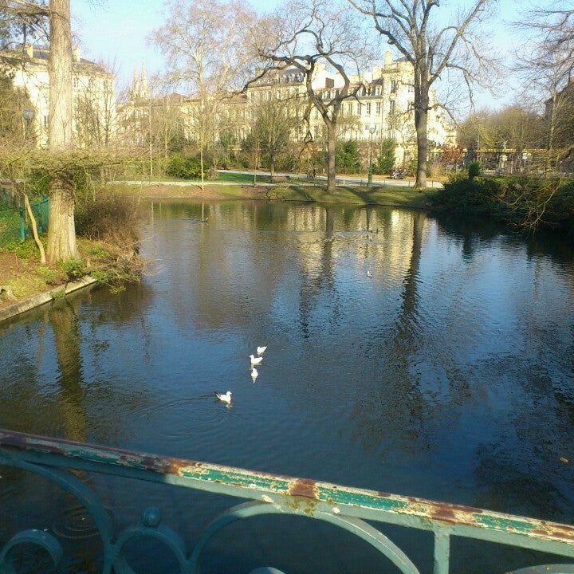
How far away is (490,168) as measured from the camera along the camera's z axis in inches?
2218

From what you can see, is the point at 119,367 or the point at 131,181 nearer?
the point at 119,367

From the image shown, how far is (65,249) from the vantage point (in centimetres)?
1347

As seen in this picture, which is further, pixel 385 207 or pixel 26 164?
pixel 385 207

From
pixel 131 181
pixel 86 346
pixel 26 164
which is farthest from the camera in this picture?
pixel 131 181

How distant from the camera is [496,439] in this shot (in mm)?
6680

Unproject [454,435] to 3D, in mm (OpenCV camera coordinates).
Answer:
(1972, 1755, 6746)

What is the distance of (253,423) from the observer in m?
6.84

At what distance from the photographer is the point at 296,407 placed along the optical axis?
7.30 metres

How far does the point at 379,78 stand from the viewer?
7025 centimetres

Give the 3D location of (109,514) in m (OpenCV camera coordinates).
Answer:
(-1.53, 1.97, 4.93)

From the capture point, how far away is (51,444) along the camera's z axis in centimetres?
194

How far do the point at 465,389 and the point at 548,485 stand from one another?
235 cm

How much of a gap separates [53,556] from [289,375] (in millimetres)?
6429

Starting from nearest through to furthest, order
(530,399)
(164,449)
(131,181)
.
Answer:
1. (164,449)
2. (530,399)
3. (131,181)

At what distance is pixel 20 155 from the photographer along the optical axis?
11203 millimetres

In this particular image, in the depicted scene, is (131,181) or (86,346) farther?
(131,181)

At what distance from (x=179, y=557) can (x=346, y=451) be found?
4620 mm

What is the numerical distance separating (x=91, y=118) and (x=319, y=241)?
1419 centimetres

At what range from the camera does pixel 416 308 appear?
12094mm

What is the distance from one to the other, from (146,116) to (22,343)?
115 feet

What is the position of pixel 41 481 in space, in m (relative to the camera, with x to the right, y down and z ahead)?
(-2.32, 1.85, 5.41)

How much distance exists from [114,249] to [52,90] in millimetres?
4099
